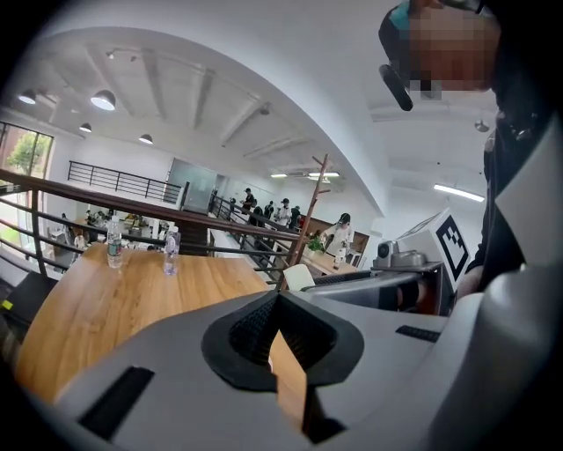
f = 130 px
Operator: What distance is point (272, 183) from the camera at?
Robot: 19 feet
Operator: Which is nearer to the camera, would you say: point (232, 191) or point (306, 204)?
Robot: point (306, 204)
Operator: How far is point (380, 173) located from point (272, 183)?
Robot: 14 feet
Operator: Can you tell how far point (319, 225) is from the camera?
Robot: 15 feet
